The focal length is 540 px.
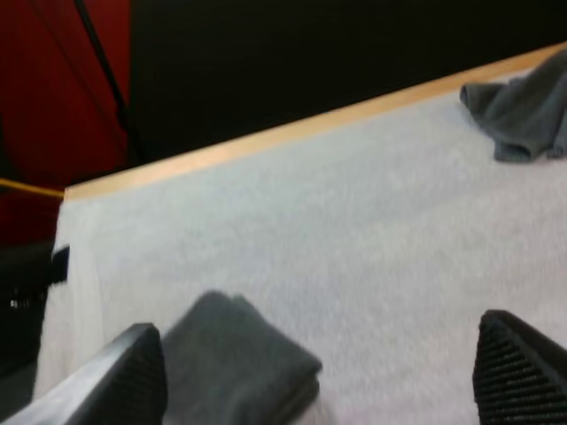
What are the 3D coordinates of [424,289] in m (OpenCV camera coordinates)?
(0.133, 0.070, 0.558)

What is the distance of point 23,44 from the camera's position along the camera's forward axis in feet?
3.64

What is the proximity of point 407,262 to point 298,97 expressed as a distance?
83.9cm

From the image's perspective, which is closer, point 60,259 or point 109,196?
point 60,259

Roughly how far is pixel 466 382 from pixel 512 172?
0.31 m

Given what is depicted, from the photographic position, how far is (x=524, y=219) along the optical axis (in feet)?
1.99

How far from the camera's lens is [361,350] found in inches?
20.31

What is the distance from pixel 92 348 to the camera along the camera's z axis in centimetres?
58.3

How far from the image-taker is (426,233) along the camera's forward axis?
62.0 centimetres

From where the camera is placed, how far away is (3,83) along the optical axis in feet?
3.80

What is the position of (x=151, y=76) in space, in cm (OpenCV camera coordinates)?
(-35.2, -35.5, 132.2)

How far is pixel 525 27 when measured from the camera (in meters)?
1.38

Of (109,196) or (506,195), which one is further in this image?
(109,196)

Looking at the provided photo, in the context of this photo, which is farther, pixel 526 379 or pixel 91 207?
pixel 91 207

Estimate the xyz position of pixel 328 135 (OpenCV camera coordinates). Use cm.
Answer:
(4.9, -13.3, 82.1)

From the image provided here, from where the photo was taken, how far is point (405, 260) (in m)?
0.59

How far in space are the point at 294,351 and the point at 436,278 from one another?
0.19 m

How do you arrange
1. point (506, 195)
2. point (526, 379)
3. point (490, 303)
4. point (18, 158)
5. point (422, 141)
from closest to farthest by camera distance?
point (526, 379) < point (490, 303) < point (506, 195) < point (422, 141) < point (18, 158)

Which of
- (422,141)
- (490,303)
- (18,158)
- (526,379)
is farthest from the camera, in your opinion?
(18,158)

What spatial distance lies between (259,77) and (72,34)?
0.42 metres

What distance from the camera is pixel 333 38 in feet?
4.35

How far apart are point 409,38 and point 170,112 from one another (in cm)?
62.1

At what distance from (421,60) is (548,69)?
2.148 ft
